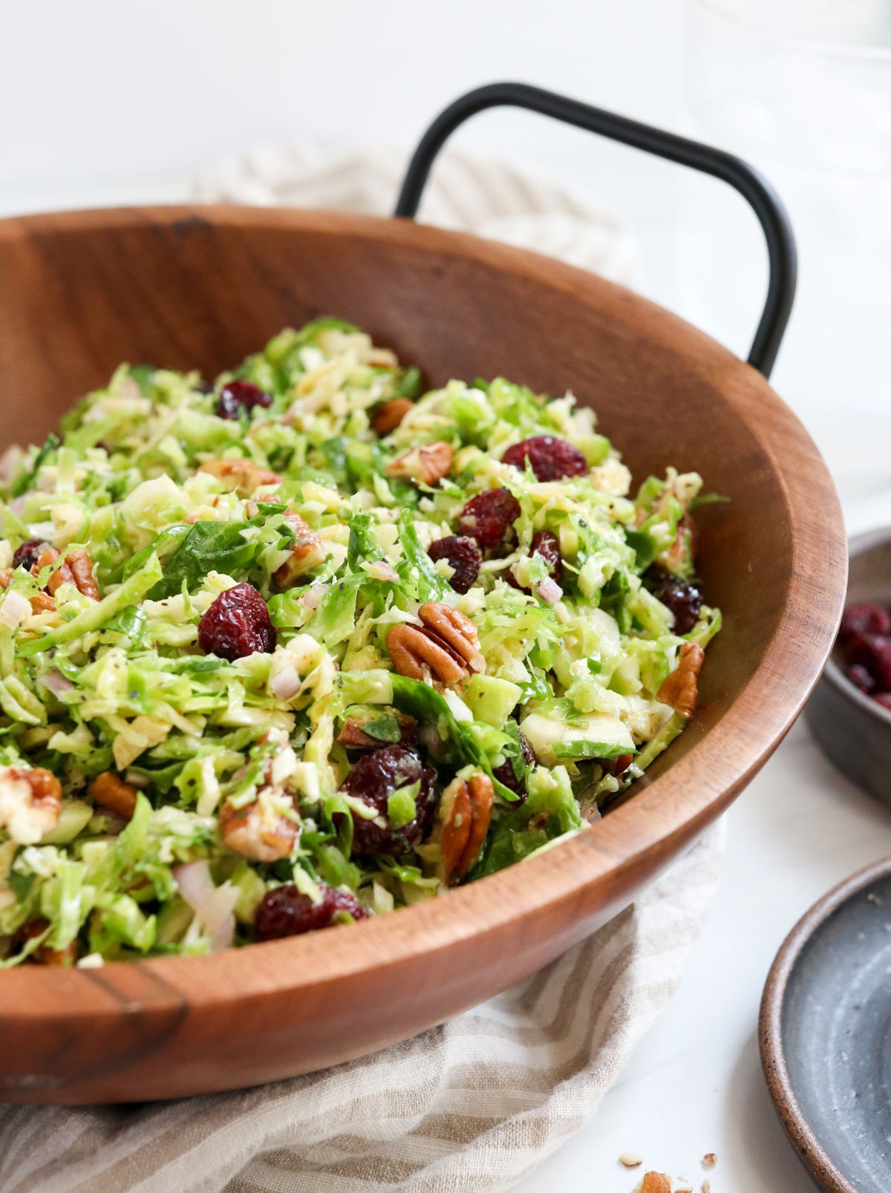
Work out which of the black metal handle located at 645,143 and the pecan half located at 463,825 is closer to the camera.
pecan half
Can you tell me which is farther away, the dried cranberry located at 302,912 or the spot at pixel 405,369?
spot at pixel 405,369
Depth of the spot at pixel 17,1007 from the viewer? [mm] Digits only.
330
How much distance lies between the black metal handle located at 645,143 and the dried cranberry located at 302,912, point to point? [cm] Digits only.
24.6
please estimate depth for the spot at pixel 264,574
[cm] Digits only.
43.6
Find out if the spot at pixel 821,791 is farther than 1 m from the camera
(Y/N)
N
